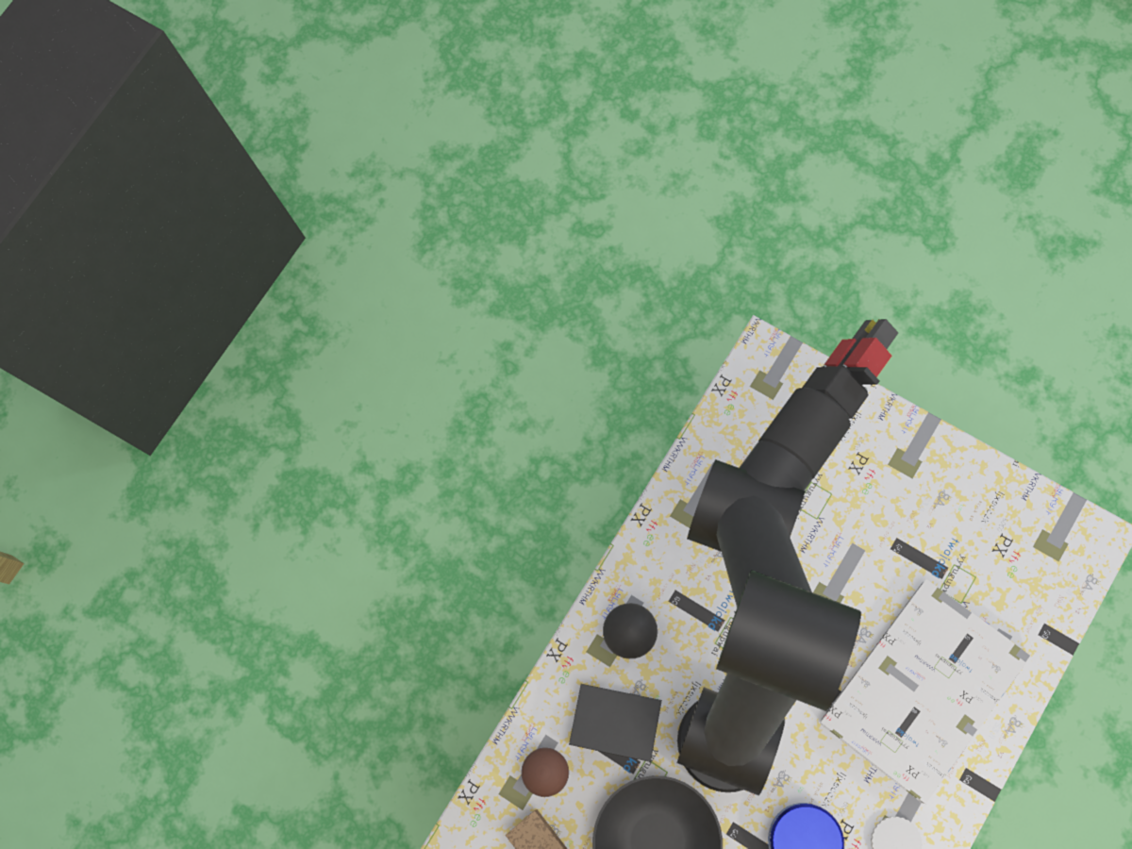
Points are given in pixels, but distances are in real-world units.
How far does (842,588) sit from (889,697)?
141 millimetres

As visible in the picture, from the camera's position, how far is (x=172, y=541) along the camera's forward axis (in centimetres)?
230.2

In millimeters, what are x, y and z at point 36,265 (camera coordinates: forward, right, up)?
(1763, -748, 225)

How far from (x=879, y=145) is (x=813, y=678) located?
164.3cm

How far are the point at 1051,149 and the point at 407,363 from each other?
1.287 metres

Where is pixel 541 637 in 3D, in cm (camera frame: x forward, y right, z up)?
(220.7, -4.3, -37.6)

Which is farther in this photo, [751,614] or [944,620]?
[944,620]

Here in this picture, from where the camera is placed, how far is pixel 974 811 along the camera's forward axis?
145.2 cm

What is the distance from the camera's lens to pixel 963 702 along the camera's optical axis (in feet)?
4.800

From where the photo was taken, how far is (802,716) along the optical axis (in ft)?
4.902

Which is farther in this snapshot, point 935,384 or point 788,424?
point 935,384

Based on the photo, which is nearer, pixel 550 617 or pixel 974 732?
pixel 974 732

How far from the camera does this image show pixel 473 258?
2402 millimetres

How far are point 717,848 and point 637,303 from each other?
1.167 meters

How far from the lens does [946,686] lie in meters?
1.469

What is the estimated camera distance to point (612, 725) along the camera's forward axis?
148.0 cm

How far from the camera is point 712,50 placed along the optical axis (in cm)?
247.8

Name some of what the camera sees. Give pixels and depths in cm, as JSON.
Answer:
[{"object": "box", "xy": [615, 723], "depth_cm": 148.0}]
